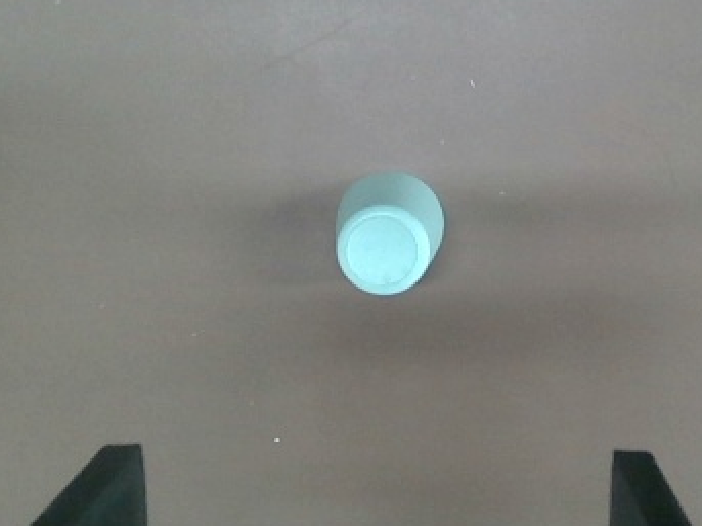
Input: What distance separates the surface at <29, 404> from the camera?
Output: Looks like 61.8 cm.
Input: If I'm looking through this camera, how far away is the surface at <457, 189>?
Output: 54.7 cm.
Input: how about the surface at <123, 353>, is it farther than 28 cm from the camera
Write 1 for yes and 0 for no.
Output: 1
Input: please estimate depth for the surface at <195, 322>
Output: Approximately 59.0 cm.
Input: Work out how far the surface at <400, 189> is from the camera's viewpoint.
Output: I'd say 51.5 cm.
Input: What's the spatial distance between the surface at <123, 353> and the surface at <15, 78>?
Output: About 20.7 cm.
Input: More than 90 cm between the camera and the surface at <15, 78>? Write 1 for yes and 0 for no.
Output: 0
